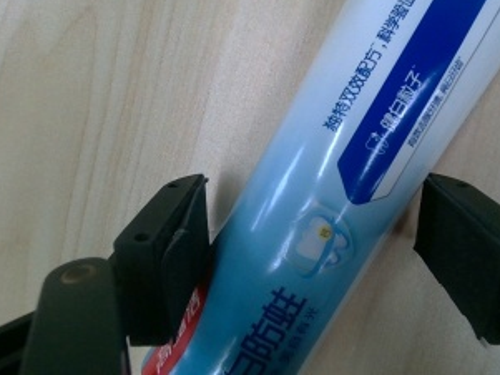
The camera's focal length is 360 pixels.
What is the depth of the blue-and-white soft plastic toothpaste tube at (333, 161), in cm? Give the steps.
Physical size ≈ 3.7 cm
Edge pixels: (282, 126), (403, 208)
Size in the image = √((403 − 282)² + (208 − 126)²) = 146 px
Distance = focal length × physical size / size in the image = 360 × 3.7 / 146 = 9.1 cm
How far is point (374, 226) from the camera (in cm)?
8.6
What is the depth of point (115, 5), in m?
0.122
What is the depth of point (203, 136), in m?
0.121
